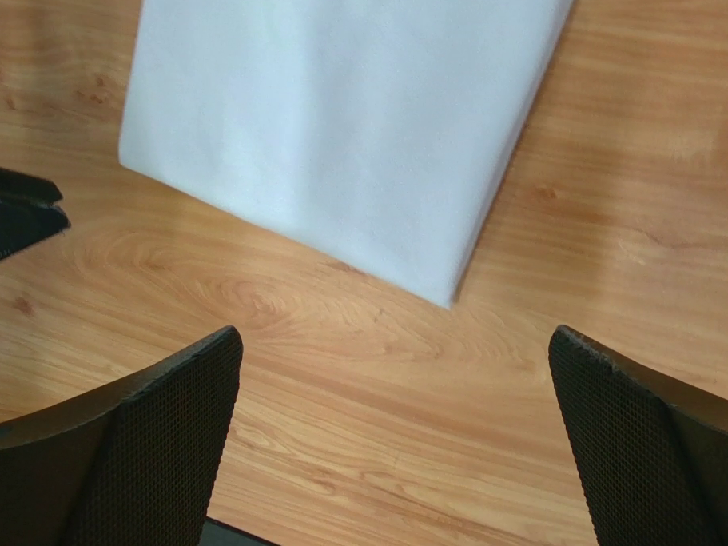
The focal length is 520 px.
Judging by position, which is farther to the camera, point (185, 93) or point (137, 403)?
point (185, 93)

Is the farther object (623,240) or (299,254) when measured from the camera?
(299,254)

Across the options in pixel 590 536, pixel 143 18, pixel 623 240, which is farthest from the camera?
pixel 143 18

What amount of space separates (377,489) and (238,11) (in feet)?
0.927

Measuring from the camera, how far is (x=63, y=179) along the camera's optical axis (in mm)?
355

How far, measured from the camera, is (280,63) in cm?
27.0

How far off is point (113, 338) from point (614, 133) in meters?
0.338

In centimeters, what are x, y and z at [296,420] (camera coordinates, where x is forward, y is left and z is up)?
(32.6, 4.1, -9.2)

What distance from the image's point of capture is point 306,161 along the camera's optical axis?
275mm

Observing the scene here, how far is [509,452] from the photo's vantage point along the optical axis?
0.280 m

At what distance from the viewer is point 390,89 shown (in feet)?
0.823

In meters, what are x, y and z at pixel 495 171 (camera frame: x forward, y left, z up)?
(0.245, -0.064, 0.049)

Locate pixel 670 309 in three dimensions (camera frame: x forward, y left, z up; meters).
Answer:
(0.236, -0.147, -0.018)

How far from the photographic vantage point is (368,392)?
0.304m

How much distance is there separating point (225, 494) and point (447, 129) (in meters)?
0.283

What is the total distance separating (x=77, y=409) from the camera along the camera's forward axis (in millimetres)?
90

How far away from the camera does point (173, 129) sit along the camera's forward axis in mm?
300

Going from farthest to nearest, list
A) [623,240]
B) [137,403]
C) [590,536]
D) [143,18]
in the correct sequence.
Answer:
[143,18], [590,536], [623,240], [137,403]

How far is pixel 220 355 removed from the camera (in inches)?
5.25

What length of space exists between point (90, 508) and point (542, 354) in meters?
0.227

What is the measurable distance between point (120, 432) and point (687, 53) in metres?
0.253

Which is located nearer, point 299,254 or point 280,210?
point 280,210

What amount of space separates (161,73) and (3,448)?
27.2 centimetres
